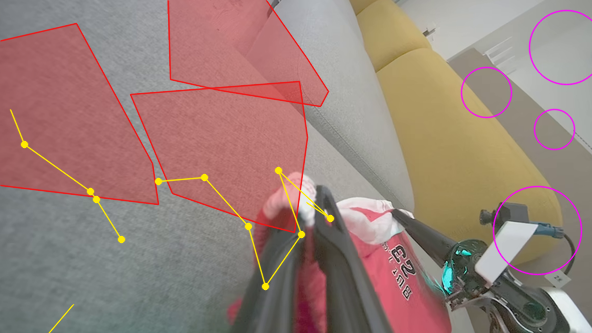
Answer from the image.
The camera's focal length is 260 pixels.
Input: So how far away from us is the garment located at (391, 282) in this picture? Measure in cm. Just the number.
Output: 23.9
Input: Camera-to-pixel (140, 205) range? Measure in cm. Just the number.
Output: 11.3
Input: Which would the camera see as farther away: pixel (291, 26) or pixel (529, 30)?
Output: pixel (529, 30)
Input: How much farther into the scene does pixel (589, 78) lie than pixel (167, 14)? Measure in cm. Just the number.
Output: 101.0
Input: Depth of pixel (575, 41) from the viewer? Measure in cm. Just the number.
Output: 137.0
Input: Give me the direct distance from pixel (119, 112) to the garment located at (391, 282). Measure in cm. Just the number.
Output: 25.2
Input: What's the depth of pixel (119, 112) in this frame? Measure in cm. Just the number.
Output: 12.6
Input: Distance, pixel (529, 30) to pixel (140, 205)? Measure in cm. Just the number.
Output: 218.1
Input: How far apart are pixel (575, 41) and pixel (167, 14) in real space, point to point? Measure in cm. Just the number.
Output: 220.9
